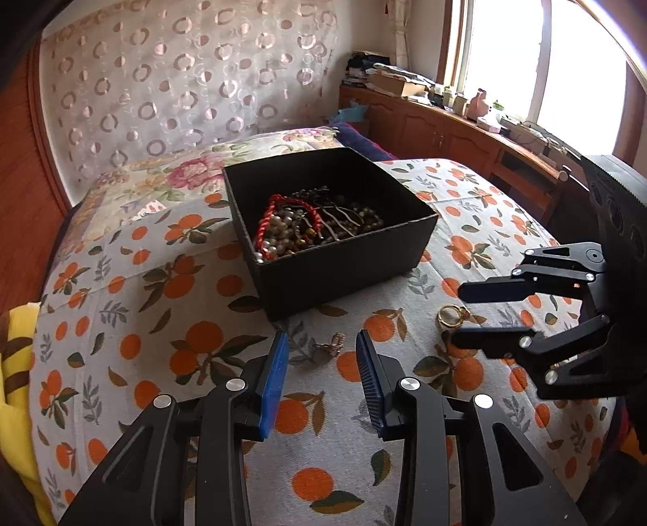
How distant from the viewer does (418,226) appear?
0.503ft

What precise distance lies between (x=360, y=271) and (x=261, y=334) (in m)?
0.077

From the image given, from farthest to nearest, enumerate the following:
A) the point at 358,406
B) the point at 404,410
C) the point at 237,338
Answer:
the point at 237,338
the point at 358,406
the point at 404,410

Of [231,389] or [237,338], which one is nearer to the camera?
[231,389]

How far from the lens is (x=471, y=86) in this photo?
3.995ft

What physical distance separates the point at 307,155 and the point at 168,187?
87.3cm

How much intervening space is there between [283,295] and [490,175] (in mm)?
1388

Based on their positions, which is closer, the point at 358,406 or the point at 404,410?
the point at 404,410

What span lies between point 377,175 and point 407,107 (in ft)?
5.256

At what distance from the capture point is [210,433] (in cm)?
5.3

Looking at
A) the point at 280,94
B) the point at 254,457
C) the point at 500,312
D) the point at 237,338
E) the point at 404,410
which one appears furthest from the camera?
the point at 280,94

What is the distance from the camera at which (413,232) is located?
15.5 cm

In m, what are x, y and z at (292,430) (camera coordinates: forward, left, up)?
(0.117, 0.017, -0.085)

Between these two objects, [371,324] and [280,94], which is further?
[280,94]

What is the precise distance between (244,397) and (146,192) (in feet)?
3.448

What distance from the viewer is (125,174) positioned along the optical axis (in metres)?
0.848

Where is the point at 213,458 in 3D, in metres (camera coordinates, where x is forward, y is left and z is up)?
(0.045, 0.027, -0.046)

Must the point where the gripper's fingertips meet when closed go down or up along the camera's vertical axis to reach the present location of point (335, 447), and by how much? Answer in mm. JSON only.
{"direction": "down", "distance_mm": 59}

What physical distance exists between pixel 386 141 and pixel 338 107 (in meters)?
0.678

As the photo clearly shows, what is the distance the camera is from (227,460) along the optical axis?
4.6 centimetres

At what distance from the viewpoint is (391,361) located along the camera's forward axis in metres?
0.093

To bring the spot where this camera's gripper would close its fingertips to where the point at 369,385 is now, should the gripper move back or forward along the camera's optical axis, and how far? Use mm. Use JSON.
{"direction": "back", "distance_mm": 45}

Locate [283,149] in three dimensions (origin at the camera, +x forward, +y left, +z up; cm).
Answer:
(102.9, 18.1, 58.0)

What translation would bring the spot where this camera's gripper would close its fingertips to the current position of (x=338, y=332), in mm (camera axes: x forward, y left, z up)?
(17, -10, 0)

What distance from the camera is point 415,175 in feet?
1.063

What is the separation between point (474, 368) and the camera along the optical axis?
0.143 metres

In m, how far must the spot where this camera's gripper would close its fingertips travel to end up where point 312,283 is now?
0.035
